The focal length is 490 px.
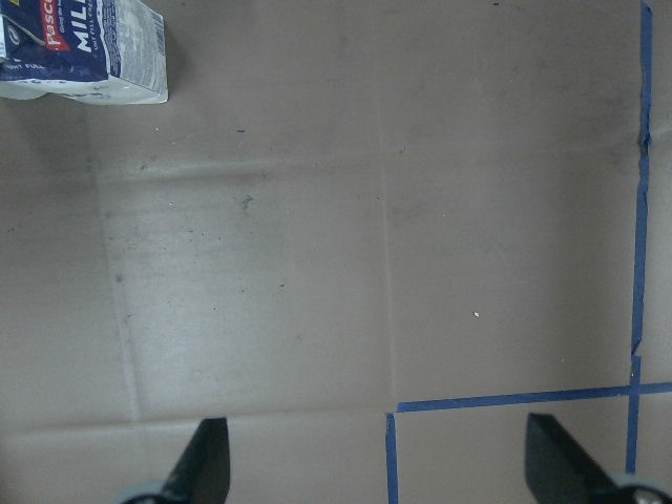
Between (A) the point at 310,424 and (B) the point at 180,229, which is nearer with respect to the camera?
(B) the point at 180,229

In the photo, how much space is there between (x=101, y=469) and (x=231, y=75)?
39.8cm

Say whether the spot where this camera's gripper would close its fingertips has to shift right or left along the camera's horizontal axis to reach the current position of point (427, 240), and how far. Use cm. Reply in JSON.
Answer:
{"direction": "right", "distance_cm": 6.9}

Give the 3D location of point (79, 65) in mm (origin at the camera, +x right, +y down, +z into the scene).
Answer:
(-151, -109, 285)

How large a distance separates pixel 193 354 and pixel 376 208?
0.219 metres

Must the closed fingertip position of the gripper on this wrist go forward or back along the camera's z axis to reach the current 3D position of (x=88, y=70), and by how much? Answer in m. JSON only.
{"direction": "forward", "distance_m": 0.128}

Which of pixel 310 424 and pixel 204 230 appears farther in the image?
pixel 310 424

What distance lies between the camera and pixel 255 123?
424mm

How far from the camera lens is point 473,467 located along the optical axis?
1.581 ft

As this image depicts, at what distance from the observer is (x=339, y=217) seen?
1.438ft

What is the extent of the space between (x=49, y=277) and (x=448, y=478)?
426mm

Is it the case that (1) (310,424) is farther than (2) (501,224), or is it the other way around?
(1) (310,424)

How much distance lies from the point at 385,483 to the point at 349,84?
38.1cm

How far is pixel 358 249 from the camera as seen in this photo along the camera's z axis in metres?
0.443

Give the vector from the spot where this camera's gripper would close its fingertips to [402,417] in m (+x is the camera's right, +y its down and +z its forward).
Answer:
(0.051, 0.102, 0.312)

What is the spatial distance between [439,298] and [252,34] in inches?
11.17

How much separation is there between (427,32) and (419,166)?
112 millimetres

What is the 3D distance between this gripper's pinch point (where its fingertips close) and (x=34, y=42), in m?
0.275

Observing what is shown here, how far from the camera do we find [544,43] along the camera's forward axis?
413 mm

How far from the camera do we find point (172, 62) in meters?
0.416

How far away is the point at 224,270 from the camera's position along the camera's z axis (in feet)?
1.465

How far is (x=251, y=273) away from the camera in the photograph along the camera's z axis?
0.447 m

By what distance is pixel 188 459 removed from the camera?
121 mm

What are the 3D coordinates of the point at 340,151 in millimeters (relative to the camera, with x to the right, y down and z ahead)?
(2, -88, 428)

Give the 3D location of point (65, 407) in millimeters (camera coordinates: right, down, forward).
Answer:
(-263, 150, 469)
